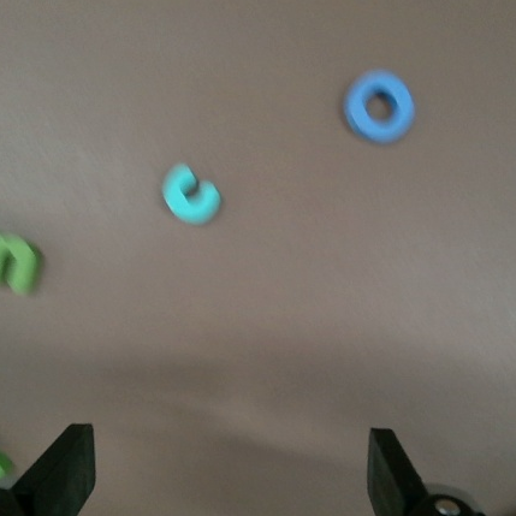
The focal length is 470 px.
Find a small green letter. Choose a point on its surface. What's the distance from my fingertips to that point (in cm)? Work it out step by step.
Where the fingertips would meet: pixel (231, 449), depth ≈ 16.4 cm
Small green letter: pixel (10, 261), depth ≈ 22.2 cm
Ahead = object depth - fingertip depth = 22.2 - 16.4 = 5.8 cm
Right of the fingertips ≈ -11.0 cm
Down from the fingertips ≈ -6.8 cm
Straight-line distance = √(ahead² + right² + down²) = √(5.8² + (-11.0)² + (-6.8)²) = 14.2 cm
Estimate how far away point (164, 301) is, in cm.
23.1
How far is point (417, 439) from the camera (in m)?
0.245
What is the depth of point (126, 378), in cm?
23.0
